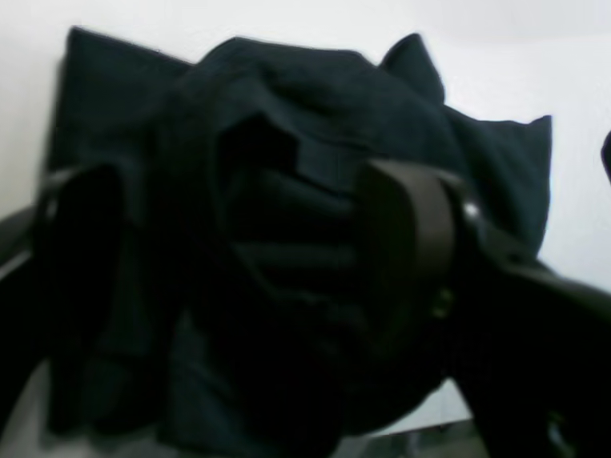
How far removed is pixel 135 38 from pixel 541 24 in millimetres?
349

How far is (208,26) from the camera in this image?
7.17 inches

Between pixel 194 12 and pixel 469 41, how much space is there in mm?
209

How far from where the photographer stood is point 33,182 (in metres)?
0.14

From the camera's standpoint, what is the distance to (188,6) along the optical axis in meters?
0.18

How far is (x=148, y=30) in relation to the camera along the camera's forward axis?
165 millimetres

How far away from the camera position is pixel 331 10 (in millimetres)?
228

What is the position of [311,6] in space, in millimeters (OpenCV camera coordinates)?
(2, -113, 219)

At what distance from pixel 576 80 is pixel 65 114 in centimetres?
43.7

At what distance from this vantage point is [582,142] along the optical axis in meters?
0.43

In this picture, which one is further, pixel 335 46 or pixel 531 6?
pixel 531 6

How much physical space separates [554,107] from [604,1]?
0.557ft

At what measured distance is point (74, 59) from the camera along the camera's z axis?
144mm

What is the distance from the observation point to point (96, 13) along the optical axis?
0.15m

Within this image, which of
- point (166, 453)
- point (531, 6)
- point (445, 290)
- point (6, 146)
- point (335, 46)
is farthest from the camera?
point (531, 6)

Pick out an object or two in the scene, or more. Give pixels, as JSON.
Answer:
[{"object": "t-shirt", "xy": [284, 131]}]

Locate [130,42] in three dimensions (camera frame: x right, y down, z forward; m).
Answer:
(-0.066, -0.071, 0.155)

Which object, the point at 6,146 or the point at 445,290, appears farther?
the point at 6,146
